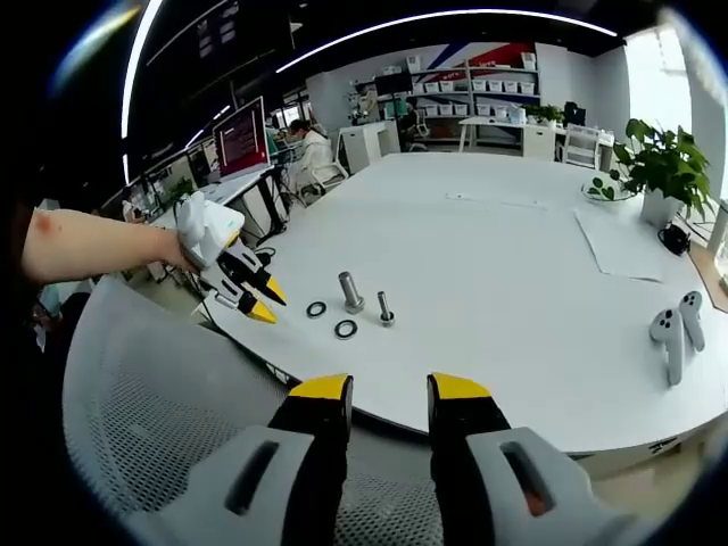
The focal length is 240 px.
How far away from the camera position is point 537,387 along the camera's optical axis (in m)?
0.217

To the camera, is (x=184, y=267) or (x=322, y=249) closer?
(x=184, y=267)

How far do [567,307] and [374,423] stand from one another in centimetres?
32.2

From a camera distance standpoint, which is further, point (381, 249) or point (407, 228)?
point (407, 228)

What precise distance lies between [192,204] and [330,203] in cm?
61.2

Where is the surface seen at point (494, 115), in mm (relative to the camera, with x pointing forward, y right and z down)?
(3960, 2428, -3342)

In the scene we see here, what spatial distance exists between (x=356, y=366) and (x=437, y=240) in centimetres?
30.6

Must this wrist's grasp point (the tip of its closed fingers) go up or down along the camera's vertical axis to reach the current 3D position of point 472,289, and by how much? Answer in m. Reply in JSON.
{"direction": "up", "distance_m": 0.026}

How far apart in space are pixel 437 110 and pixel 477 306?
19.037 ft

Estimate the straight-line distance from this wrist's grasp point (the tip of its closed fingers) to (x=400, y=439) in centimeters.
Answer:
16.1

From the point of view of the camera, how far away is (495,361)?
0.858 feet

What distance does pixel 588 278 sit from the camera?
1.038 ft

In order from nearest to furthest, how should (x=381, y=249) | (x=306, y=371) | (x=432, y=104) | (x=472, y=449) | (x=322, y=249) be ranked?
(x=472, y=449) → (x=306, y=371) → (x=381, y=249) → (x=322, y=249) → (x=432, y=104)

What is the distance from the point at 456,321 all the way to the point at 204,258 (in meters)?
0.336

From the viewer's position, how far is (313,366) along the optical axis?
0.306 metres

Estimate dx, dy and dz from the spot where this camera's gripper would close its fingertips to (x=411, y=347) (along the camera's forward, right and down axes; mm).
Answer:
(178, 28, 46)

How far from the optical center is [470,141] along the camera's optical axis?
438.1cm

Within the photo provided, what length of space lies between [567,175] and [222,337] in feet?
3.968

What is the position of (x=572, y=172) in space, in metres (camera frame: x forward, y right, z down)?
(0.724, 0.824, -0.424)

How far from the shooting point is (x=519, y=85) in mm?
3236

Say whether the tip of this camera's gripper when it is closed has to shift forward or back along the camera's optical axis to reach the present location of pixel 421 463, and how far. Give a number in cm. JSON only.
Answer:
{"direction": "forward", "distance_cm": 6.4}

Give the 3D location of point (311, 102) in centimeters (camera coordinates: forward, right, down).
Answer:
(475.6, -175.0, -419.6)

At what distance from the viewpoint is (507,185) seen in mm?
660

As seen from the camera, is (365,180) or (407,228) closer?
(407,228)

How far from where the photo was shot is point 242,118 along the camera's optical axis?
606 mm

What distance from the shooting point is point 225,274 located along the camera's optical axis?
27.0 centimetres

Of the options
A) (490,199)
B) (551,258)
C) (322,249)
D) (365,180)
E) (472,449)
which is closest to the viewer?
(472,449)
